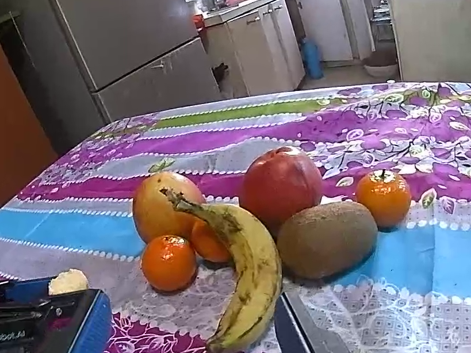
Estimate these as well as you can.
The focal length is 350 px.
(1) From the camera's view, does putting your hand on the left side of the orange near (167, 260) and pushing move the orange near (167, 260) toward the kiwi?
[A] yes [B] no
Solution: A
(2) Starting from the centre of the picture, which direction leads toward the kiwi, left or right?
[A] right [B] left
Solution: A
